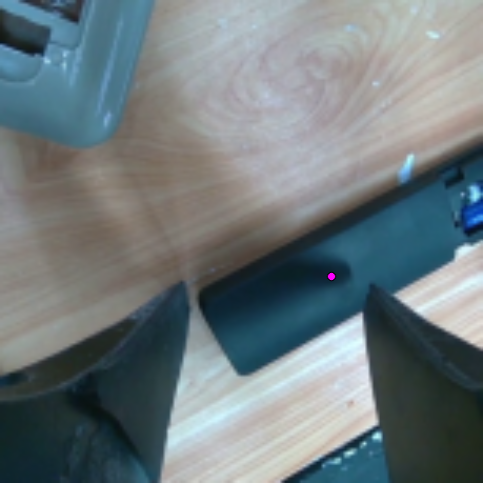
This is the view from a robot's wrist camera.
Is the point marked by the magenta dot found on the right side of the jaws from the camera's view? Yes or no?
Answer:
yes
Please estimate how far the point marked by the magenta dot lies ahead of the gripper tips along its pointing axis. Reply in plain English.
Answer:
Roughly 0.3 inches ahead of the tips.
